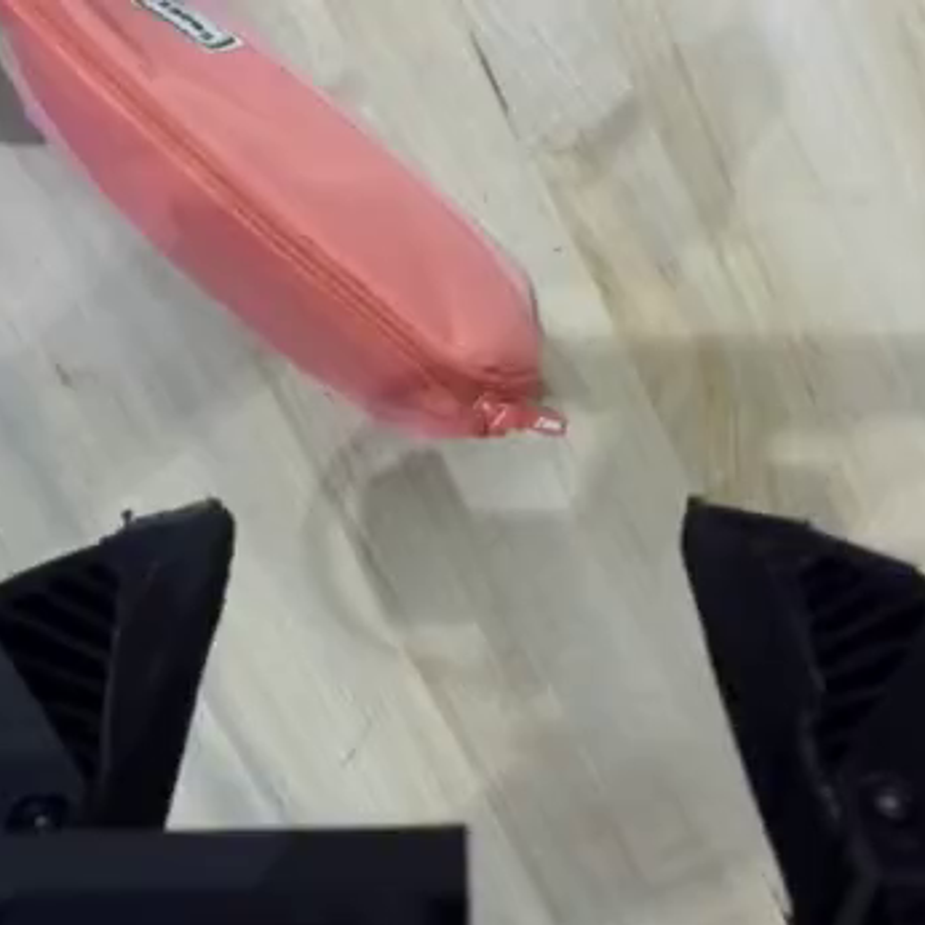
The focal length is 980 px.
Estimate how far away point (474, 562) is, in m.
0.406
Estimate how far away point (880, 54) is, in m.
0.360
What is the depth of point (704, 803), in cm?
41.6
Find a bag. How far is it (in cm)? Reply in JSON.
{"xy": [271, 199], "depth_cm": 30.7}
